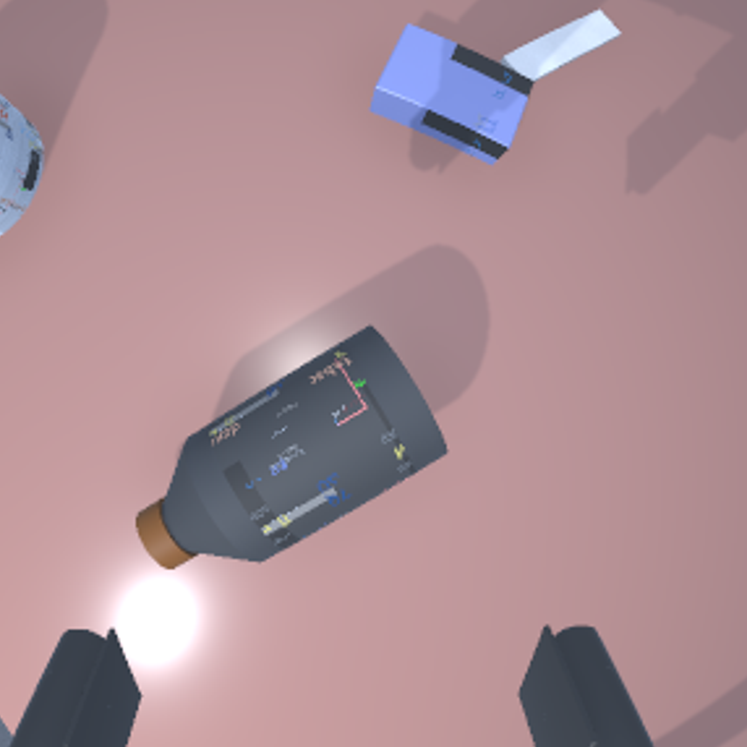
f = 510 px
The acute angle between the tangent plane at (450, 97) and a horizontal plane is 0 deg.
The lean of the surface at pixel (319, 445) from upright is 82 deg.
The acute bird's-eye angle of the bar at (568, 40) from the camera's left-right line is 38 deg.
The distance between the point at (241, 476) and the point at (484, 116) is 19.0 centimeters.
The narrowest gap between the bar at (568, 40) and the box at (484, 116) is 1.2 centimeters.
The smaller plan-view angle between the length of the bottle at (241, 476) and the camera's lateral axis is 31 deg.
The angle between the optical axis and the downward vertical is 7 deg.
